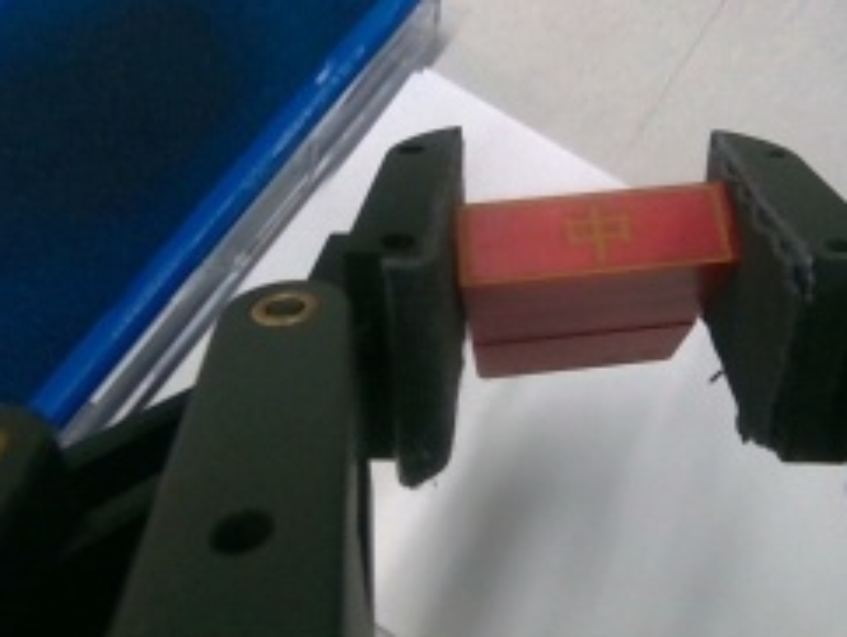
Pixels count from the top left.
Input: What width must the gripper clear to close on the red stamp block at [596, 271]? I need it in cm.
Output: about 3.4 centimetres
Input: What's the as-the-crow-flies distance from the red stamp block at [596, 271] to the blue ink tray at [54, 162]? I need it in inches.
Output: about 4.7 inches
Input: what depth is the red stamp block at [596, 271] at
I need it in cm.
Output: about 9.7 centimetres
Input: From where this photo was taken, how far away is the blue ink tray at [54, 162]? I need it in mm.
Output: about 152 millimetres
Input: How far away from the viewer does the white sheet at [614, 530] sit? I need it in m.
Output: about 0.149 metres
